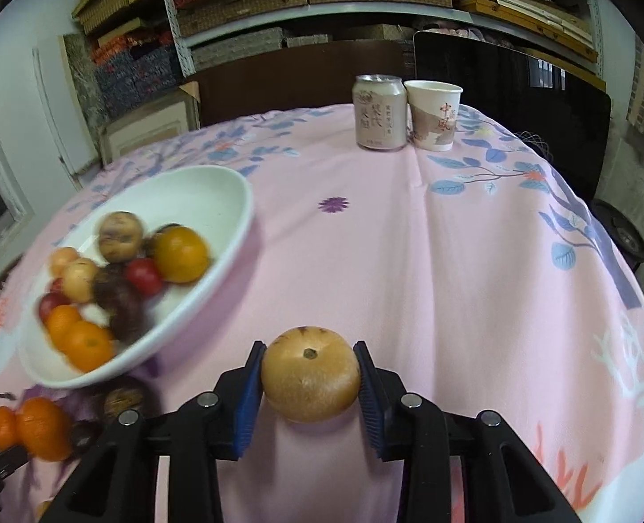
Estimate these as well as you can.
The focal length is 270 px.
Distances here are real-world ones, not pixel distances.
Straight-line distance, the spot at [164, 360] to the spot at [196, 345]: 2.4 cm.
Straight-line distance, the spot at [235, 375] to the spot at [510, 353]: 13.1 cm.
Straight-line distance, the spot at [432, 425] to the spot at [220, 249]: 17.1 cm.
